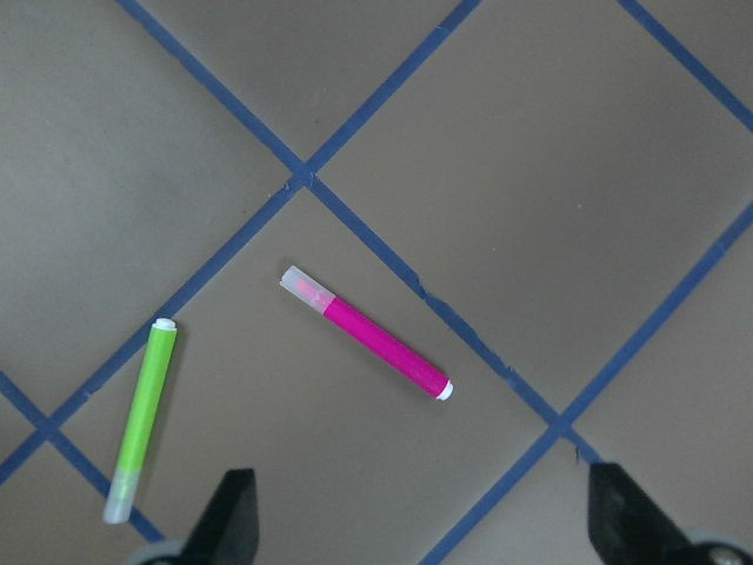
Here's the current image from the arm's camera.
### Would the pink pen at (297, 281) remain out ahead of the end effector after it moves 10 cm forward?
yes

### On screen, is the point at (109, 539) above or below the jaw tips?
below

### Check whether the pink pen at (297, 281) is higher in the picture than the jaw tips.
yes

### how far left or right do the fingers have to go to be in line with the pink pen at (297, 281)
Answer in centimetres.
left 6.6 cm

